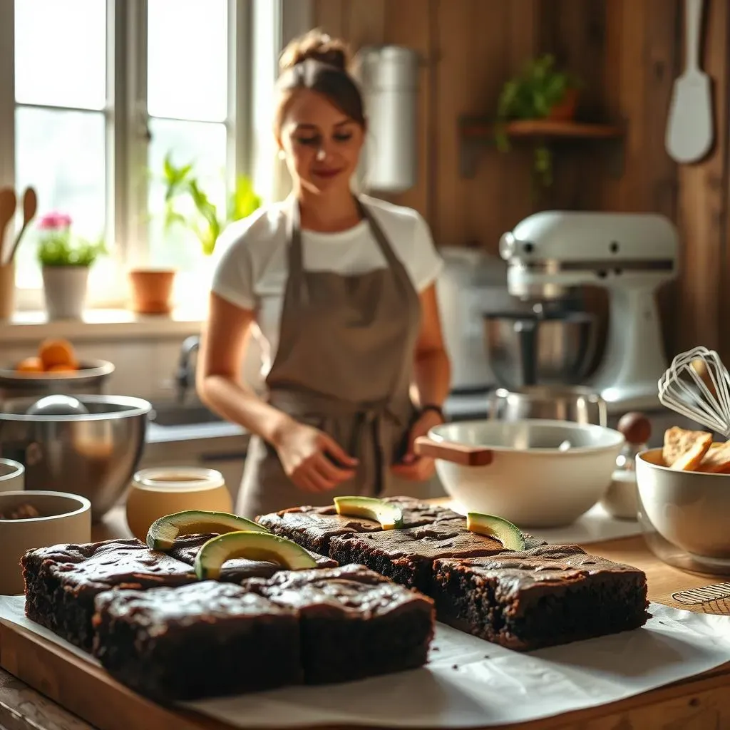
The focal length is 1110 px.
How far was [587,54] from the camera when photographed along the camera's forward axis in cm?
347

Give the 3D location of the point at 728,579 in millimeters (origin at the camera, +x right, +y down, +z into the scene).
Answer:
(366, 216, 1119)

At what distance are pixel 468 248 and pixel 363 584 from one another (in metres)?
2.54

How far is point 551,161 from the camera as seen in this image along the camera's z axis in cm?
360

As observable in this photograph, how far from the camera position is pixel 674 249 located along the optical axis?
9.33ft

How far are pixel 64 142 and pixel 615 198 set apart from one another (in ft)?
5.33

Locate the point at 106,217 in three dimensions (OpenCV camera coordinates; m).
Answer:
(-0.71, -0.41, 3.05)

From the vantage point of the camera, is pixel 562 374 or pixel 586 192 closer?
pixel 562 374

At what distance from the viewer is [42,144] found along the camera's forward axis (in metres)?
2.92

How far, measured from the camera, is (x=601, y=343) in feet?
11.5

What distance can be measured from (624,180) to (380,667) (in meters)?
2.76

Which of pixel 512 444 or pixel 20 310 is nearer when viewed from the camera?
pixel 512 444

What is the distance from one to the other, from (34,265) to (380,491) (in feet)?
4.92

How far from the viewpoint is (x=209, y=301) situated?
186 cm

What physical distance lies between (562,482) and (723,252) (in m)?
2.01

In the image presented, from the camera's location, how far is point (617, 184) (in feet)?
11.1

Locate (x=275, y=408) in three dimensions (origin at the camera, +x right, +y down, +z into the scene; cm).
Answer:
(-15, 7, 185)

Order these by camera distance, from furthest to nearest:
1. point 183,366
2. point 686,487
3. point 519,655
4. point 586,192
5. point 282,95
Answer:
point 586,192
point 183,366
point 282,95
point 686,487
point 519,655

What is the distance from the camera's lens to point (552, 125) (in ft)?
10.7

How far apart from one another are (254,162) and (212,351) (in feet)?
4.83

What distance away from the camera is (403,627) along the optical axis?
827 mm

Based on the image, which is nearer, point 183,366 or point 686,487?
point 686,487

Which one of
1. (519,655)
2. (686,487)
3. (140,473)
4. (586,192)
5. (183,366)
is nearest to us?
(519,655)
